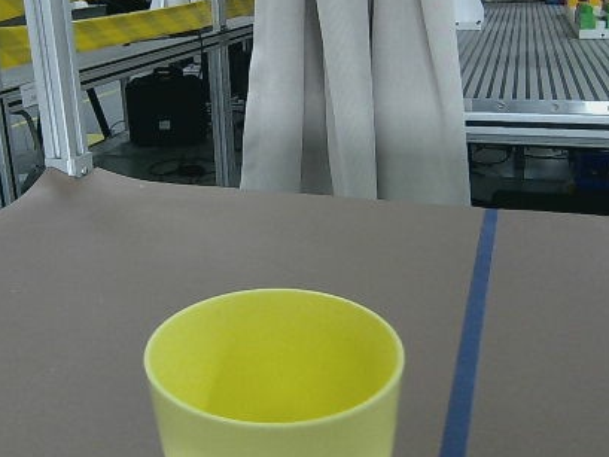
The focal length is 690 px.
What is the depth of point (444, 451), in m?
0.285
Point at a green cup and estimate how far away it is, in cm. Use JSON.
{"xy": [274, 381], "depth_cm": 24.2}
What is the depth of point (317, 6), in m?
1.042
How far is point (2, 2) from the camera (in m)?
1.456
